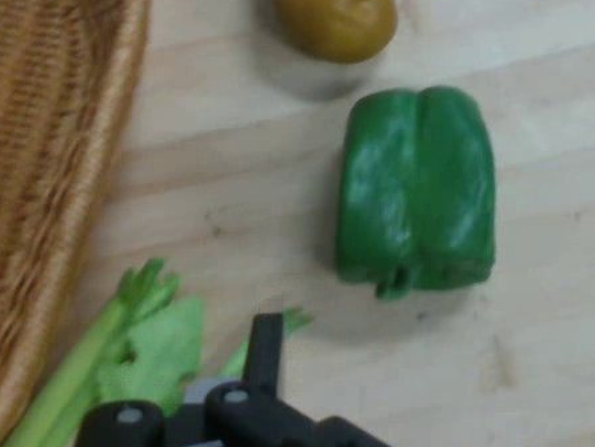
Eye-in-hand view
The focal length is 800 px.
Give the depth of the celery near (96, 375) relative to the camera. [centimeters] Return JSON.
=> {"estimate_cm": 33.8}
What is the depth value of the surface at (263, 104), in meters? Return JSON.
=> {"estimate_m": 0.374}
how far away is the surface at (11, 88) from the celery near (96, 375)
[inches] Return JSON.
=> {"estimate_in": 5.6}
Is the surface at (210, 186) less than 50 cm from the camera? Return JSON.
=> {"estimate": true}
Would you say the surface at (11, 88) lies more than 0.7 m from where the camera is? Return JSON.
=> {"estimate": false}
